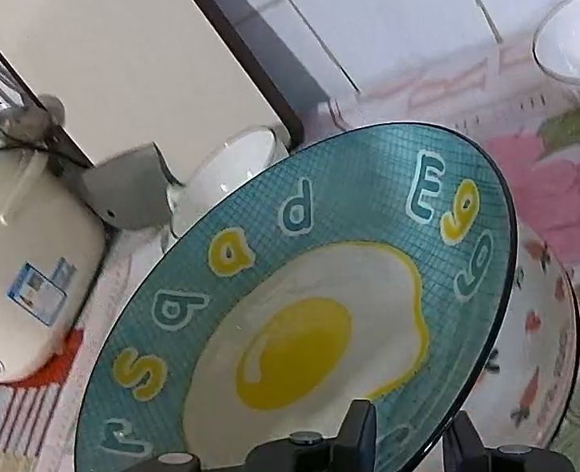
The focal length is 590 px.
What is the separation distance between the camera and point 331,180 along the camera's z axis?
245 mm

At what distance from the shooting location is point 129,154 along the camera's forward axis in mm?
649

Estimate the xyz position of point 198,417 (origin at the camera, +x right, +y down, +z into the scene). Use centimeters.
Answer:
(-3.8, 7.0, 22.6)

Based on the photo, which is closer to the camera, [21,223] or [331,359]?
[331,359]

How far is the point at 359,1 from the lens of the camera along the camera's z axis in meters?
0.50

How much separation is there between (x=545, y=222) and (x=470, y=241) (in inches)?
6.87

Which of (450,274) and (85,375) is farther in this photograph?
(85,375)

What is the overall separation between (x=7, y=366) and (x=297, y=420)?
1.873 ft

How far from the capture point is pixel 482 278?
0.16 m

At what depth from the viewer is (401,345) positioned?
0.18m

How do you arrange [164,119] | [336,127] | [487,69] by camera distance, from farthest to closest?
[164,119], [336,127], [487,69]

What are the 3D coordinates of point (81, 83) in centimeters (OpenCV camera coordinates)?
(-23.1, -16.5, 60.7)

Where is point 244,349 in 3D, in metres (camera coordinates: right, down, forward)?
(-0.019, 0.045, 0.236)

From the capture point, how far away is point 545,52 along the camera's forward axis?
339 mm

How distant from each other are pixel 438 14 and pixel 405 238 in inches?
13.63

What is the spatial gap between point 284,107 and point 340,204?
0.33 m

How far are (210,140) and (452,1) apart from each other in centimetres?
27.1

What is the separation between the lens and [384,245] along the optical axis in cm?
21.8

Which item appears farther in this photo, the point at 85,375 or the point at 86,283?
the point at 86,283

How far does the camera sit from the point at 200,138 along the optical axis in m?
0.60

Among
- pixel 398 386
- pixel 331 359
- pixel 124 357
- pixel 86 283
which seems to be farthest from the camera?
pixel 86 283

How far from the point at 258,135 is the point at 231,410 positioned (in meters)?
0.33

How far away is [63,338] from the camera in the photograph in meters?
0.67
